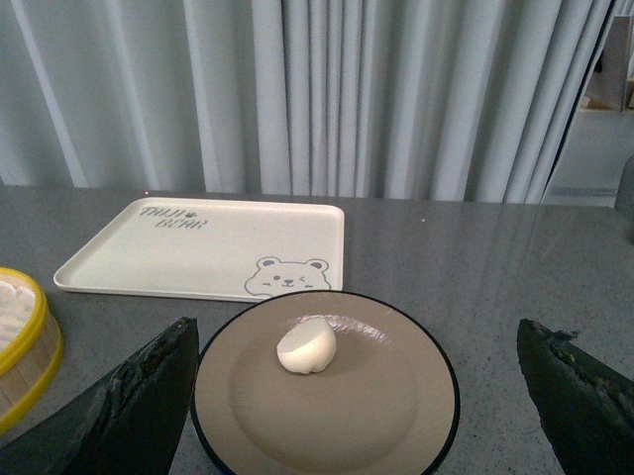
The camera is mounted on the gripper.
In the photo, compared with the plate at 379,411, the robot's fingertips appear higher.
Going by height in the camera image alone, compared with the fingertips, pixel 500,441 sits lower.
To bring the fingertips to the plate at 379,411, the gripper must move 1.8 inches to the right, 9.0 inches down and 5.8 inches forward.
